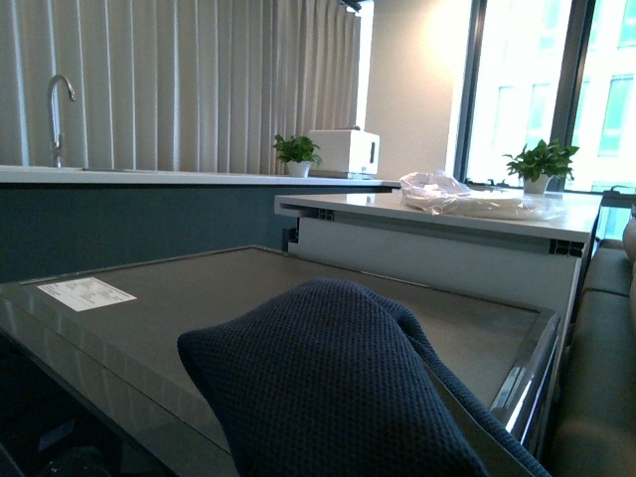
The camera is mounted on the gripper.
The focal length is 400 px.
Prompt: Range to the white label at pixel (84, 292)?
Response: Around 0.475 metres

Prompt: Could you estimate how far the faucet at pixel (57, 145) is from the camera?
Response: Around 1.539 metres

Prompt: What depth would a depth sensor at the camera report for the spot at pixel (199, 313)?
Response: Around 0.445 metres

